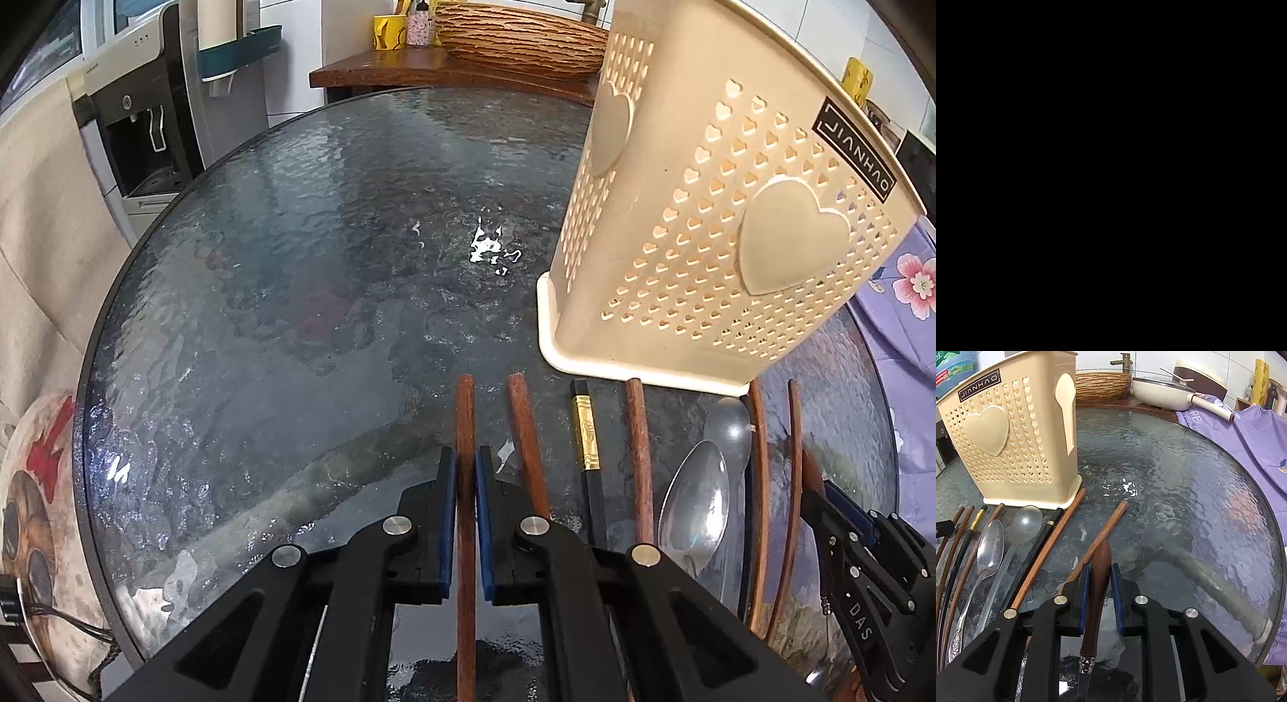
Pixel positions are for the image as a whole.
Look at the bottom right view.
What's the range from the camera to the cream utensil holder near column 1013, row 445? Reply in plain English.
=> The distance from the camera to the cream utensil holder near column 1013, row 445 is 0.112 m.
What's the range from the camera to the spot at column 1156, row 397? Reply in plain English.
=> The distance from the camera to the spot at column 1156, row 397 is 0.487 m.
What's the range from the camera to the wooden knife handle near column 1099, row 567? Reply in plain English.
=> The distance from the camera to the wooden knife handle near column 1099, row 567 is 0.119 m.
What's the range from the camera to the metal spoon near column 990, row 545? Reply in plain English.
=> The distance from the camera to the metal spoon near column 990, row 545 is 0.119 m.
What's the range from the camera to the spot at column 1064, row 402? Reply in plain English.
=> The distance from the camera to the spot at column 1064, row 402 is 0.103 m.
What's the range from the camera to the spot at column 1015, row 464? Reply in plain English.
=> The distance from the camera to the spot at column 1015, row 464 is 0.129 m.
